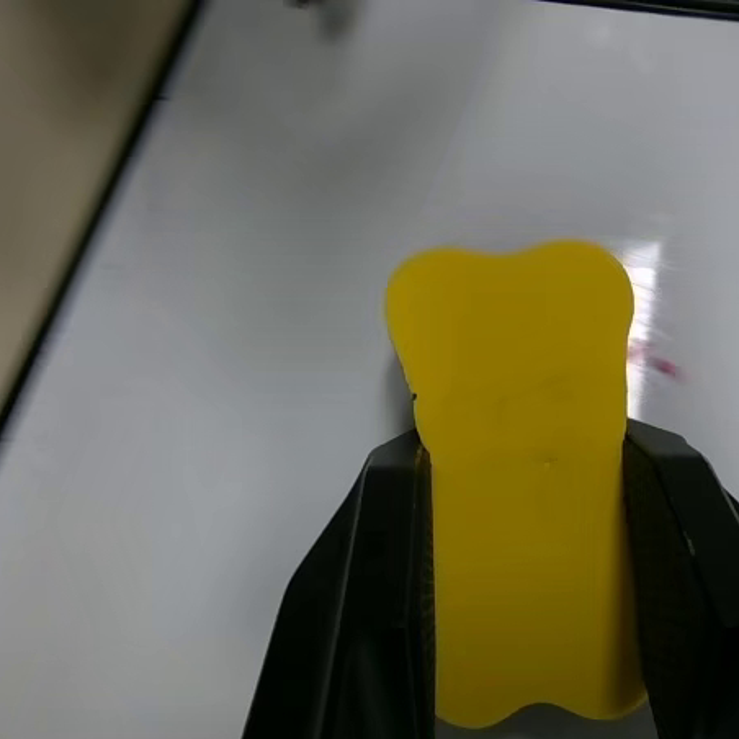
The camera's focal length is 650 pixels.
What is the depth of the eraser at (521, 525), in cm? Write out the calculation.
True size ≈ 6.0 cm
Opposite edges: (506, 253), (532, 704)
Size in the image = √((532 − 506)² + (704 − 253)²) = 452 px
Distance = focal length × true size / size in the image = 650 × 6.0 / 452 = 8.6 cm
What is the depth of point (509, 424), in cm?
8.8
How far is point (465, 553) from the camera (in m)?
0.085
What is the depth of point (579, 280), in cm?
9.2
